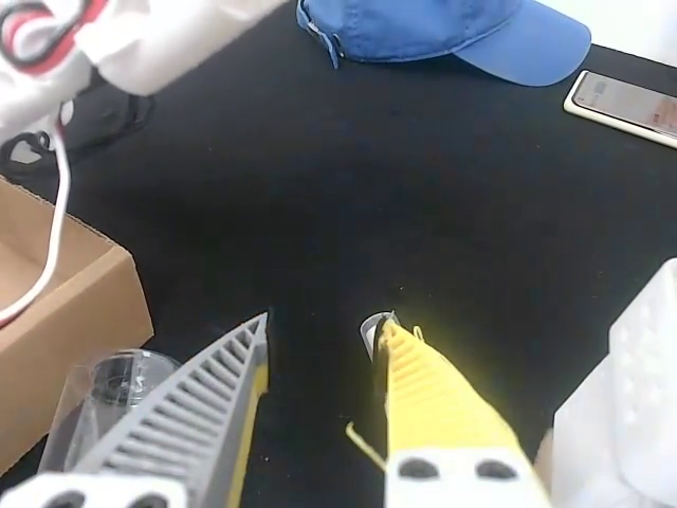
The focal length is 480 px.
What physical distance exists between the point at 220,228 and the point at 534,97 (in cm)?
30.5

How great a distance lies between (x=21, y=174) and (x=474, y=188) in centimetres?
29.8

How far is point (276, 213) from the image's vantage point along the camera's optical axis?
29.7 centimetres

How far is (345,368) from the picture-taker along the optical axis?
21.9 cm

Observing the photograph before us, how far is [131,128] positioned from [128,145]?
23 mm

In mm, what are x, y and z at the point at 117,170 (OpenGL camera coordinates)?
(-138, 51, -319)

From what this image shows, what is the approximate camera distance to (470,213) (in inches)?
12.03

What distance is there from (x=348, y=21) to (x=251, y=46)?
10.0cm

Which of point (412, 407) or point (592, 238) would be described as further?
point (592, 238)

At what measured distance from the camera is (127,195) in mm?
302

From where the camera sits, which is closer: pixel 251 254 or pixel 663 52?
pixel 251 254

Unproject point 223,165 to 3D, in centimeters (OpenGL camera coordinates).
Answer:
(-7.0, 5.7, -33.0)

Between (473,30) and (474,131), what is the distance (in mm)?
142

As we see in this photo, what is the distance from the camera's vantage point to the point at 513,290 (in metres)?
0.260

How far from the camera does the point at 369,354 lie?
224mm

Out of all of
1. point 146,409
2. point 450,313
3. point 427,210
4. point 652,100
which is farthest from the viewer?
point 652,100

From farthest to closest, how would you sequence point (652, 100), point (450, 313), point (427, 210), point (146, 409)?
point (652, 100), point (427, 210), point (450, 313), point (146, 409)

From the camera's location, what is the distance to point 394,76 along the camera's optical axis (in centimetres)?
44.1

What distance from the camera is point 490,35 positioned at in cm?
46.7

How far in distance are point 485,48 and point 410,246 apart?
11.11 inches

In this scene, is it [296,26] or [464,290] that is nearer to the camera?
[464,290]

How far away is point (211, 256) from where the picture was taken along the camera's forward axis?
0.267 m

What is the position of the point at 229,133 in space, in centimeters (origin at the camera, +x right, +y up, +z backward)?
(-7.2, 8.5, -35.9)
